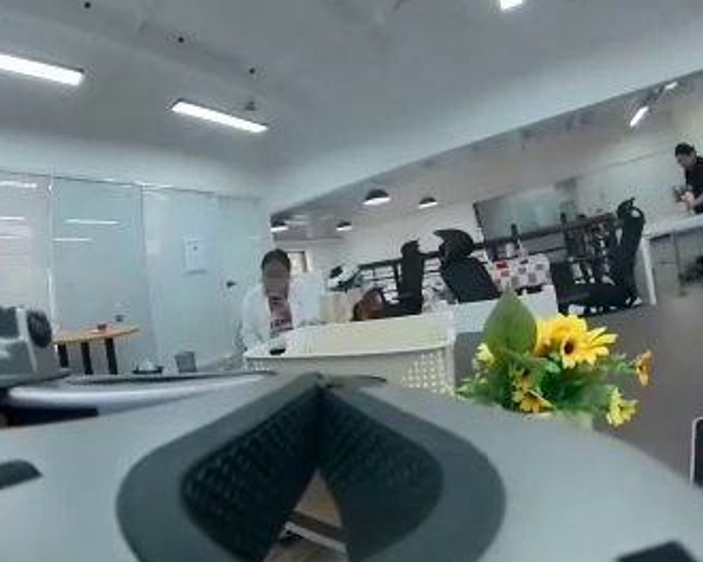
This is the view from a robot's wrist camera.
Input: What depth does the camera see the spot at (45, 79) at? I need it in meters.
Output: 2.27 m.
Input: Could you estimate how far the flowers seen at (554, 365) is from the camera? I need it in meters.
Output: 0.30 m.
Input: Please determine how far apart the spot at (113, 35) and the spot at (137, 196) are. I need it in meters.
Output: 1.92 m.
